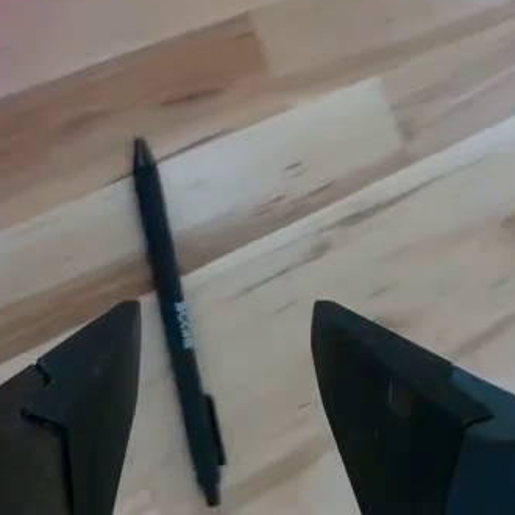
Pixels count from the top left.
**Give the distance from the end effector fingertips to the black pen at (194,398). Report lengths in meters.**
0.099 m.

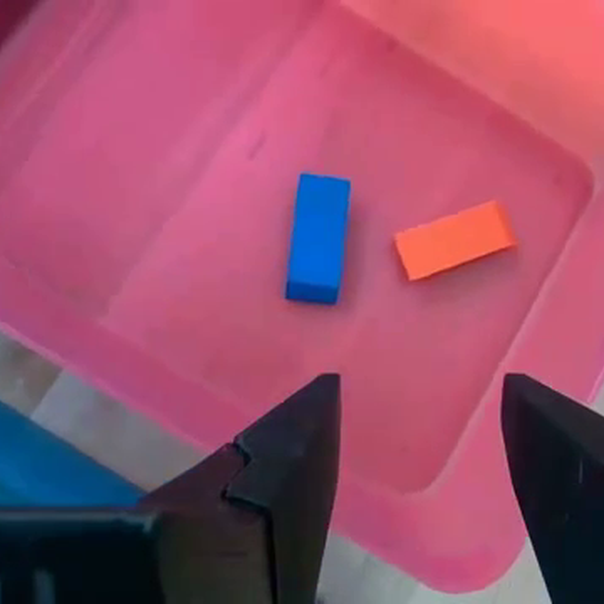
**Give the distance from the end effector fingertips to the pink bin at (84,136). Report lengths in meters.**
0.185 m.

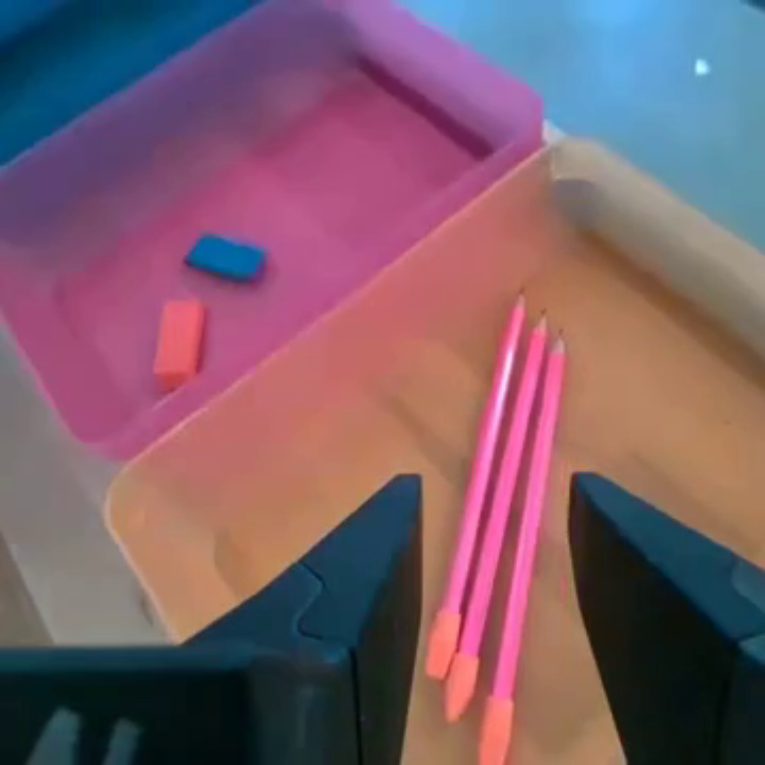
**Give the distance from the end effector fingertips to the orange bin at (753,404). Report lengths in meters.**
0.238 m.

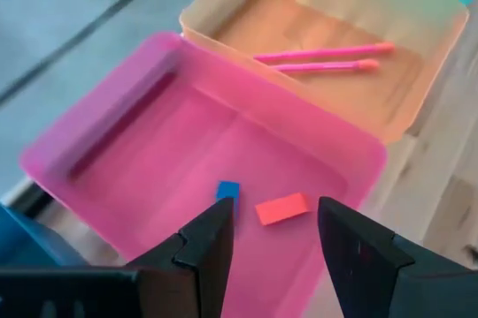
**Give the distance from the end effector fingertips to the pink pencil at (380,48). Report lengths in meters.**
0.328 m.

